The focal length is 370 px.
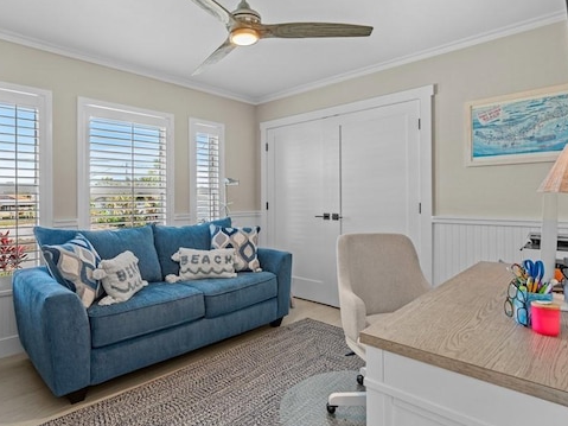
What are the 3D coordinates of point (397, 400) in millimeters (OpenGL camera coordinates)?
(301, -503, -1042)

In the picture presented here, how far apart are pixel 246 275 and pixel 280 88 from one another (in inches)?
95.0

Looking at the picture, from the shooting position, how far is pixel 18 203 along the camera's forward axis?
2808 millimetres

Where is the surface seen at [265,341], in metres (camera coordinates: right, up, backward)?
(-0.17, -1.09, -3.18)

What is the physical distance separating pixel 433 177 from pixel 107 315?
9.76ft

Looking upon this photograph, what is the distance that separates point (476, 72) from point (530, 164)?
2.92 feet

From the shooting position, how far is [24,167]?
2.84 metres

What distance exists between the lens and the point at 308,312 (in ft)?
13.2

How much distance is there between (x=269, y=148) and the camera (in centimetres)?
483

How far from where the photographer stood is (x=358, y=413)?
7.11ft

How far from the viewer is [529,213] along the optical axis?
3.09 meters

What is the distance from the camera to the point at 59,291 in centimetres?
210

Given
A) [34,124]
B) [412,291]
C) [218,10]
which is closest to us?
[218,10]

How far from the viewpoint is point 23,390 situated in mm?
2287

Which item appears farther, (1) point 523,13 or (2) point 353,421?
(1) point 523,13

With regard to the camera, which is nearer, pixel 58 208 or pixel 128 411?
pixel 128 411

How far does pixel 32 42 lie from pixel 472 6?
3.40m

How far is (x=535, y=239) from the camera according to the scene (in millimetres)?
2568

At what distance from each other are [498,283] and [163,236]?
263 cm

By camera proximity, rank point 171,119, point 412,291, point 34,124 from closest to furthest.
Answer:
point 412,291 < point 34,124 < point 171,119

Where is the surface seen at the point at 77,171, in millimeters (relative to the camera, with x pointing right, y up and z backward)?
(-1883, 379, -3192)

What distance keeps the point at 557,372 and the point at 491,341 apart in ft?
0.59

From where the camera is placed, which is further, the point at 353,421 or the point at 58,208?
the point at 58,208
